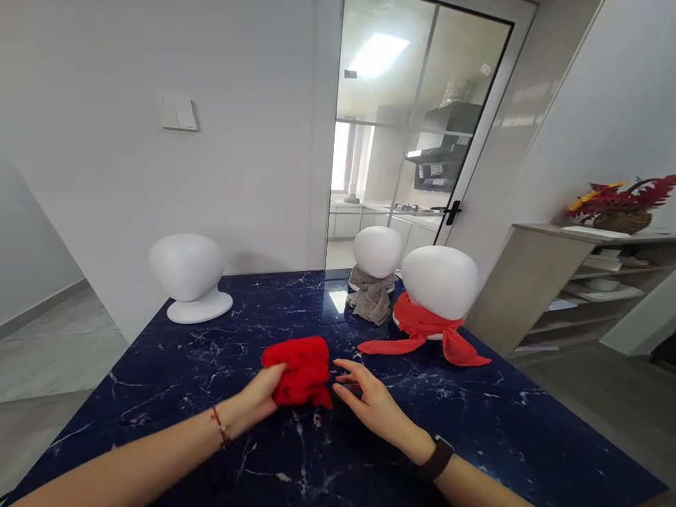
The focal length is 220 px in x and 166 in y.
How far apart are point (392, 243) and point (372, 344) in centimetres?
37.7

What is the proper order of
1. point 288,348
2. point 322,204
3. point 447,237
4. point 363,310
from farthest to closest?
1. point 447,237
2. point 322,204
3. point 363,310
4. point 288,348

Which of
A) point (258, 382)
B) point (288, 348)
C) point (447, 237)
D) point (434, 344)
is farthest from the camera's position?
point (447, 237)

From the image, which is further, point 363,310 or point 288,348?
point 363,310

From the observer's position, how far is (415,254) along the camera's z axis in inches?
21.02

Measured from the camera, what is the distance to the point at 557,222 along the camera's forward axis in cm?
121.5

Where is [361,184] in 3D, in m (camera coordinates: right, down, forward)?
(0.335, -1.320, 3.179)

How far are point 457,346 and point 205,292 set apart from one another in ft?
1.975

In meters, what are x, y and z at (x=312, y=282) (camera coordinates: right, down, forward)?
(-0.095, 0.141, 0.795)

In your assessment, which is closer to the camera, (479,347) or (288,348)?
(288,348)

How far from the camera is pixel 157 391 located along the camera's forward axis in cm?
38.1

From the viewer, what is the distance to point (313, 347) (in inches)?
14.58

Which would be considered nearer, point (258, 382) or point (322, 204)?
point (258, 382)

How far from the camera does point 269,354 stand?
1.234ft

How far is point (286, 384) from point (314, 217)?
25.43 inches

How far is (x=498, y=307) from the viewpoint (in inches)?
50.07

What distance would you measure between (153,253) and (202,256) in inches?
4.13

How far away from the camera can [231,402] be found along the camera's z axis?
285 mm

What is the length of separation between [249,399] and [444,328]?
0.421 metres

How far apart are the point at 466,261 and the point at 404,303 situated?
0.207m

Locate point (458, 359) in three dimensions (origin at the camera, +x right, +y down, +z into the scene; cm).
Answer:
(25.6, 30.0, 47.7)

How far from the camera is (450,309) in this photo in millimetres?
483

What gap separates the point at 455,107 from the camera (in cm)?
189.5
